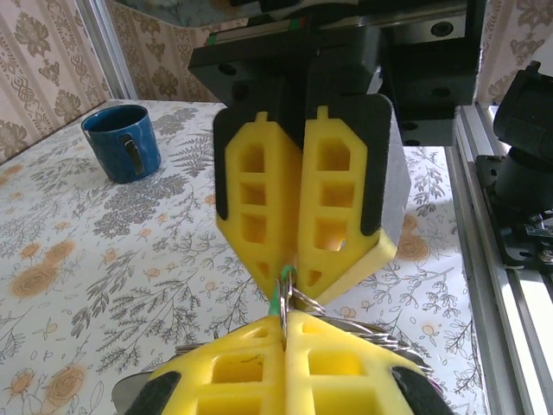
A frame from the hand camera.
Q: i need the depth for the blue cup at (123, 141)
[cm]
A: Looks like 44.0 cm.
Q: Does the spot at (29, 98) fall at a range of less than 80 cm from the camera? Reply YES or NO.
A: YES
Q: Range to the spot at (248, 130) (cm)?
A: It's 11.3 cm away.
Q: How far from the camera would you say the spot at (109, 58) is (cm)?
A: Depth: 74.7 cm.
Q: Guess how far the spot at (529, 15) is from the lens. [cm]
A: I'd say 52.0 cm.
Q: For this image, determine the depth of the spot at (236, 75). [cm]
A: 12.4 cm, roughly.
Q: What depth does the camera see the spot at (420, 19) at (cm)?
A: Somewhere near 9.8 cm.
